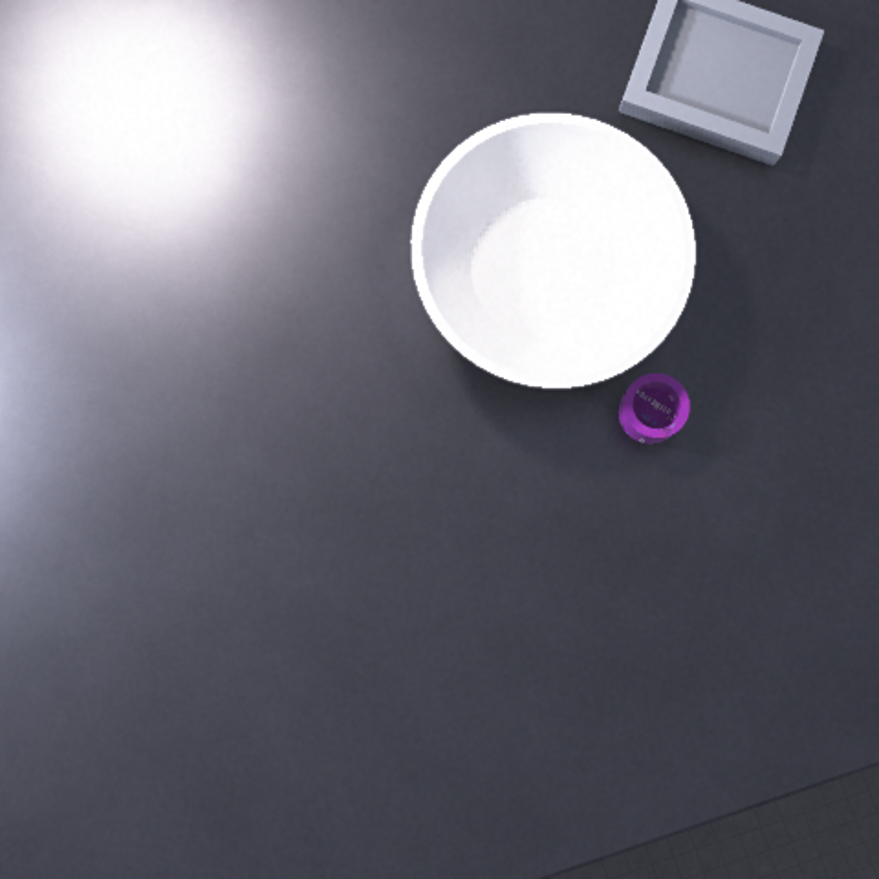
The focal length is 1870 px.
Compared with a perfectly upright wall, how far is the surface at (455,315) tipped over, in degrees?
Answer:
34°
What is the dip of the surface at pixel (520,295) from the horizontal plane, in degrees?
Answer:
0°
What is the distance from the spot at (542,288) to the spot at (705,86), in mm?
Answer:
132 mm
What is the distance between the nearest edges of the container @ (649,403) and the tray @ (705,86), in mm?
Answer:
125 mm
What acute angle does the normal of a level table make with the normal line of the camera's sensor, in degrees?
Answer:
10°
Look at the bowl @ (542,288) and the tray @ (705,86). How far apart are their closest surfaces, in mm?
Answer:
32 mm
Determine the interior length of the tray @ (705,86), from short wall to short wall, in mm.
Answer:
65 mm
